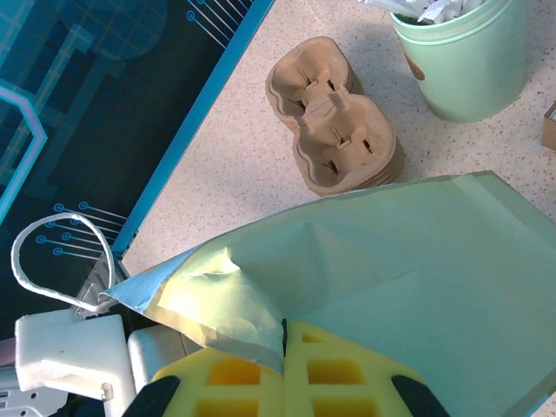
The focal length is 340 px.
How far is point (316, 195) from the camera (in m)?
0.474
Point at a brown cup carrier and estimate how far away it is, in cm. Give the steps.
Location: (348, 149)
Edge pixels: (294, 139), (370, 99)
Size in the image = sqrt((370 - 294)**2 + (139 - 99)**2) = 86 px
True size ~ 9.4 cm
Distance from the camera = focal length * true size / size in the image = 340 * 9.4 / 86 = 37.2 cm
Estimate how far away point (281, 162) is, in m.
0.528
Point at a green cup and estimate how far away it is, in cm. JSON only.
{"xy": [467, 60], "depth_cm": 29.6}
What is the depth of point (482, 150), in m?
0.368
